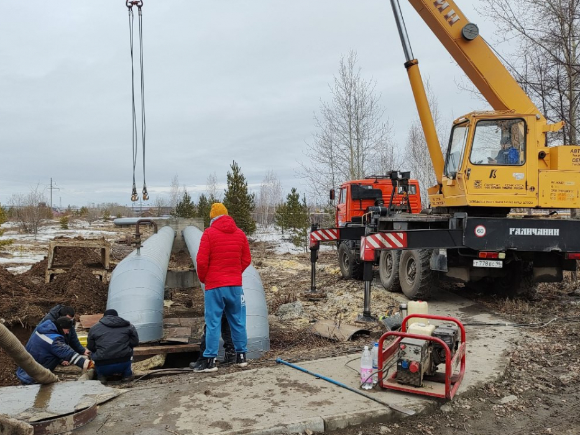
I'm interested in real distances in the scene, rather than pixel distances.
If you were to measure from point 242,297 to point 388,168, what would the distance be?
30263 millimetres

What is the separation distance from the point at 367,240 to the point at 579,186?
11.4 ft

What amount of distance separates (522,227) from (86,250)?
32.4ft

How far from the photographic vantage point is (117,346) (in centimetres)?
538

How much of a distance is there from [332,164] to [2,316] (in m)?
22.9

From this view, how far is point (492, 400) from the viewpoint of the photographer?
14.5 feet

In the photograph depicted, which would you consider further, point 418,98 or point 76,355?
point 418,98

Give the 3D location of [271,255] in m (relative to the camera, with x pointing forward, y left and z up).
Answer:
(22.59, 0.91, -1.84)

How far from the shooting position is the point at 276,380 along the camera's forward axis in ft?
15.2

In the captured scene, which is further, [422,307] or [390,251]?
[390,251]

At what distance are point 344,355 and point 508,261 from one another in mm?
4555

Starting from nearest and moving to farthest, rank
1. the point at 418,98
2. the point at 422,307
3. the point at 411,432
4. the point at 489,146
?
the point at 411,432
the point at 422,307
the point at 489,146
the point at 418,98

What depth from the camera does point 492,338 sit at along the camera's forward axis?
6309mm

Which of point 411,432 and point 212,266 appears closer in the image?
point 411,432

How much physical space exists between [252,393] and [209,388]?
0.45 meters

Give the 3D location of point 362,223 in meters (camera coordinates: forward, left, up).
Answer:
(12.12, -1.85, -0.15)

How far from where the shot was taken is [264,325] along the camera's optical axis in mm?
6448

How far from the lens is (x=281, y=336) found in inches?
287

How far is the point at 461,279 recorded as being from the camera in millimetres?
8637

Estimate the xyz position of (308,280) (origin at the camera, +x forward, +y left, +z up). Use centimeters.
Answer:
(1388, -54, -186)

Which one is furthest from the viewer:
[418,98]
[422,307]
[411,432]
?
[418,98]

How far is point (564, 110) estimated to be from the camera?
13.6 m

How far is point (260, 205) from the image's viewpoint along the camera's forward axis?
207ft
